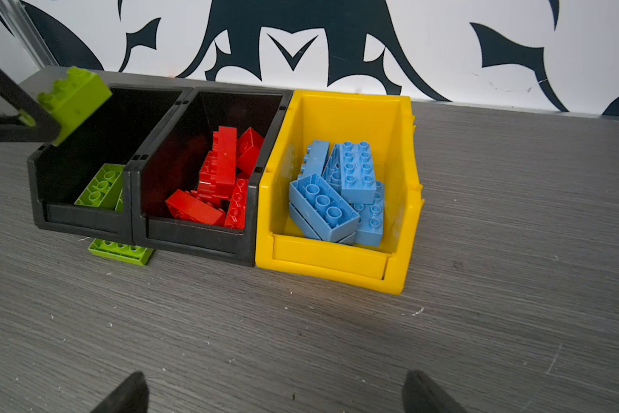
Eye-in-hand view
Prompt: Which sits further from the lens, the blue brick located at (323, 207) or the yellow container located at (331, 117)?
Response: yellow container

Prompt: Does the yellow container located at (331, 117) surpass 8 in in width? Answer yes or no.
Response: No

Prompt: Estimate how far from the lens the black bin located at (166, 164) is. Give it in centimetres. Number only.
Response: 28.7

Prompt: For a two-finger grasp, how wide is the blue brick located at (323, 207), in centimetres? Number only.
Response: 3.8

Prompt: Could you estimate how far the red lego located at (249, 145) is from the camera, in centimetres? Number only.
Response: 31.3

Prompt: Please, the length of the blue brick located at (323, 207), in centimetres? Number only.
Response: 6.9

